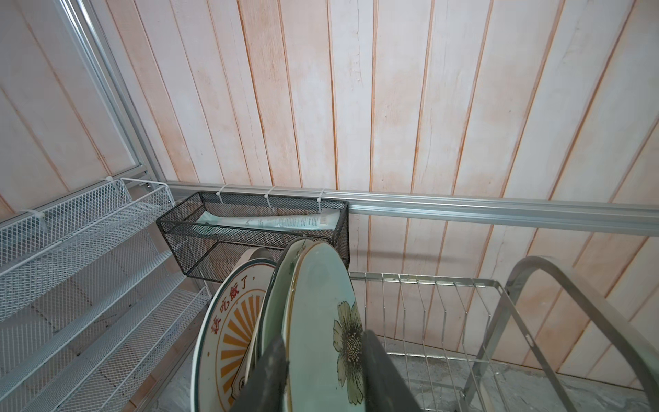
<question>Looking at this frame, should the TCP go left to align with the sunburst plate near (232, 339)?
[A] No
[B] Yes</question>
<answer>B</answer>
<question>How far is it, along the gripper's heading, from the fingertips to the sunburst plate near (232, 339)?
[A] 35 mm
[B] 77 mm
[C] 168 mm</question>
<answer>B</answer>
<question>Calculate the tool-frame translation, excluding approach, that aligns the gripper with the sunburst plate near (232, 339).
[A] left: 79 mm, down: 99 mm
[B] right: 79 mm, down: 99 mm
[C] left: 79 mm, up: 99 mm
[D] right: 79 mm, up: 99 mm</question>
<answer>A</answer>
